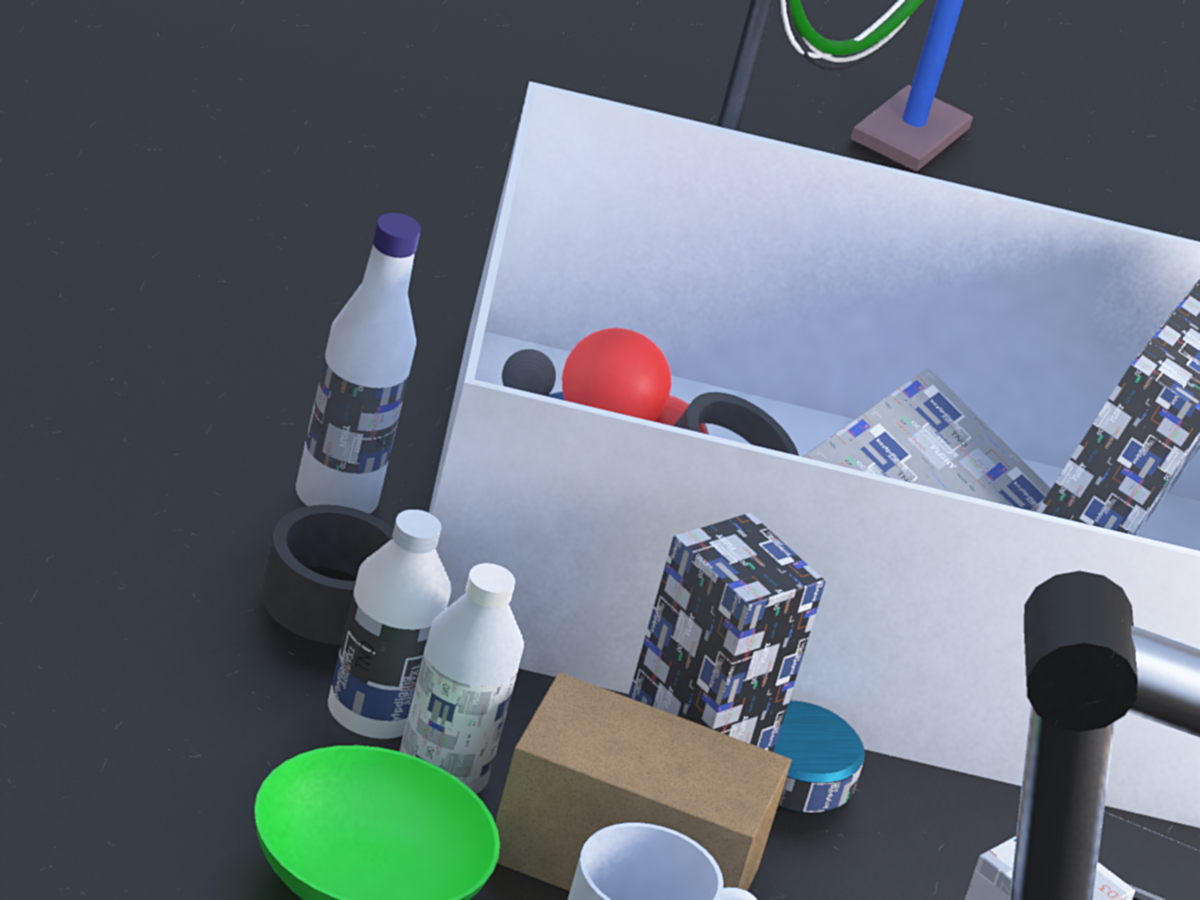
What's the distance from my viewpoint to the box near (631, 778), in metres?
3.12 meters

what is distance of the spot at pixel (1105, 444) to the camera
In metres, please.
3.36 meters

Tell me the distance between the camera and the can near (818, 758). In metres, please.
3.28 meters

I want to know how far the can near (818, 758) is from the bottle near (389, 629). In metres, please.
0.31 meters

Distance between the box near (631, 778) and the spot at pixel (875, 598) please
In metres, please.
0.26 meters

